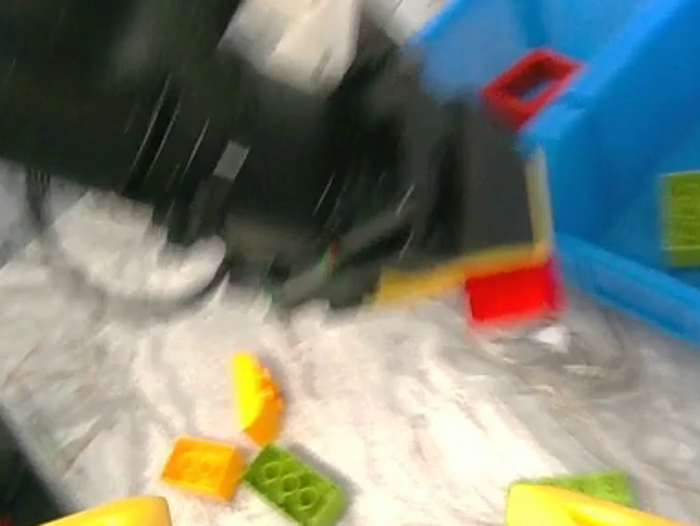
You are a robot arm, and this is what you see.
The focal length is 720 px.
(1) Which of point [660, 251] and point [35, 469] is at the greater distance from the camera?
Solution: point [35, 469]
(2) Which of point [326, 133] and point [311, 50] is at the greater distance from the camera?
Solution: point [311, 50]
(3) Which of point [331, 444] and point [182, 284] is at the greater distance from the camera?
Solution: point [182, 284]
